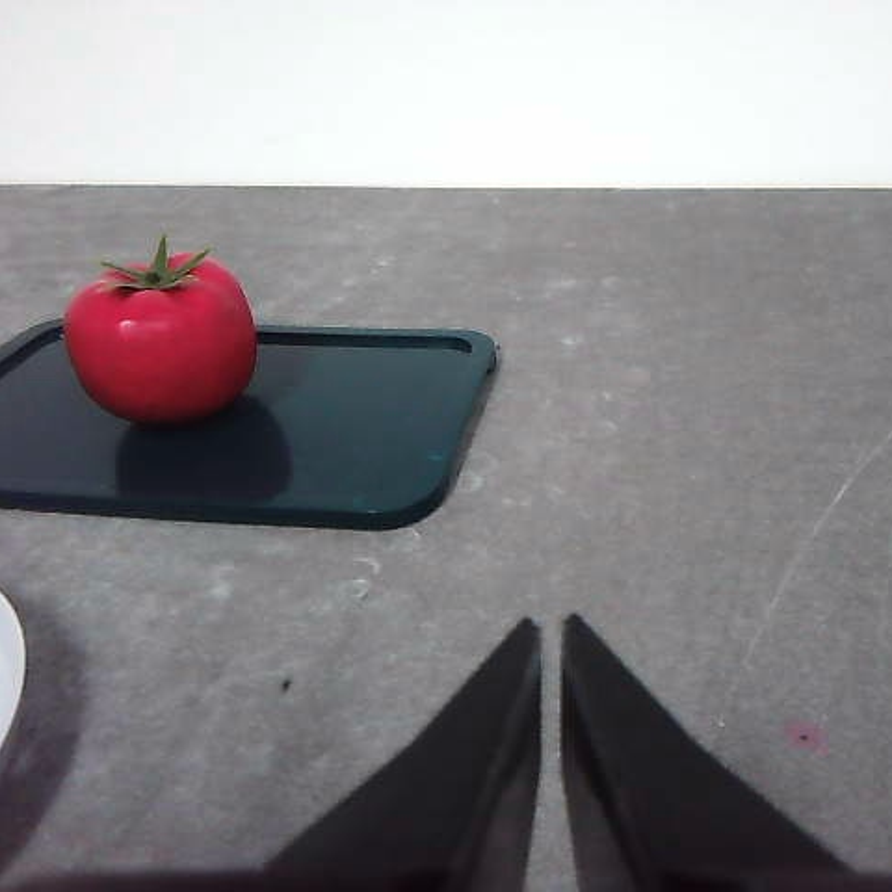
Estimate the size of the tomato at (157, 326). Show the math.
Actual size: about 7.5 cm
Edge pixels: (129, 264), (198, 416)
Size in pixels = sqrt((198 - 129)^2 + (416 - 264)^2) = 167 px
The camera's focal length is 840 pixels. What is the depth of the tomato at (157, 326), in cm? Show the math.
Depth = focal length * actual size / size in pixels = 840 * 7.5 / 167 = 37.7 cm
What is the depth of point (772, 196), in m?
0.651
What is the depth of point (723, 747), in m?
0.242
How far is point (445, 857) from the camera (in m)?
0.068
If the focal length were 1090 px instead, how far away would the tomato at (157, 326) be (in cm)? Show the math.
Depth = focal length * actual size / size in pixels = 1090 * 7.5 / 167 = 49.0 cm
